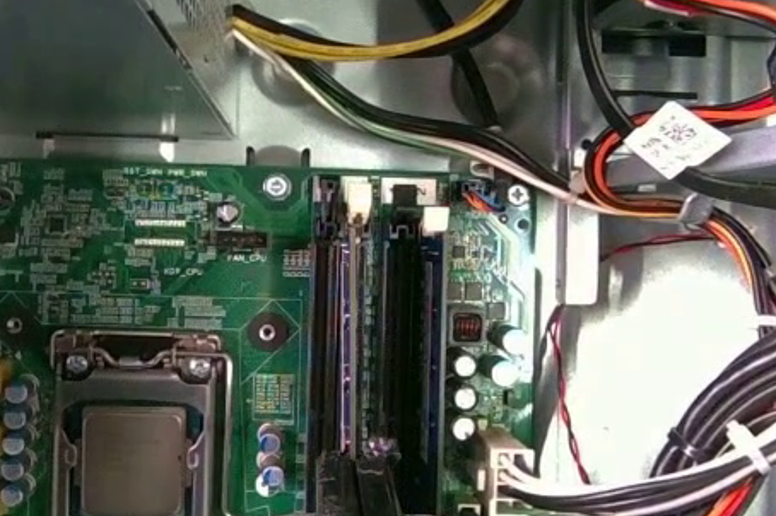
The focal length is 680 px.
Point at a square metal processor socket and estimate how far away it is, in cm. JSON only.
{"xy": [134, 446], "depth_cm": 19.5}
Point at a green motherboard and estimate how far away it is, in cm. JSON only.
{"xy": [43, 368], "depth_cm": 20.0}
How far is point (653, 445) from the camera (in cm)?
21.9
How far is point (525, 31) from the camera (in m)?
0.217
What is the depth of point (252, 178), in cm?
20.4
